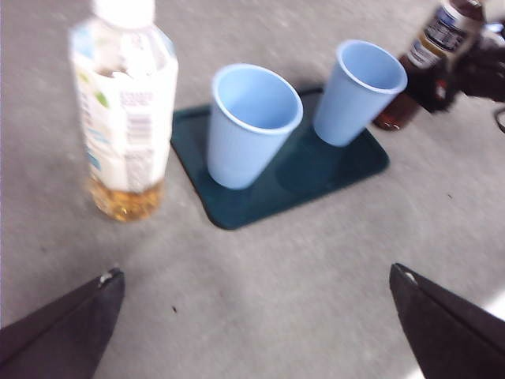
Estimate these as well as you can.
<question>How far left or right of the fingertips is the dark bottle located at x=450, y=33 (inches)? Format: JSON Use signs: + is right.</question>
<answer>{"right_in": 8.6}</answer>
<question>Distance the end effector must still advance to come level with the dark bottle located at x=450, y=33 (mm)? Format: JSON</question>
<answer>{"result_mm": 344}</answer>
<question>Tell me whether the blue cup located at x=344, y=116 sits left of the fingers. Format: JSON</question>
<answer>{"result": false}</answer>
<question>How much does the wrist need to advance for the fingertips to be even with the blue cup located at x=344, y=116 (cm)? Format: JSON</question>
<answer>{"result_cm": 32.8}</answer>
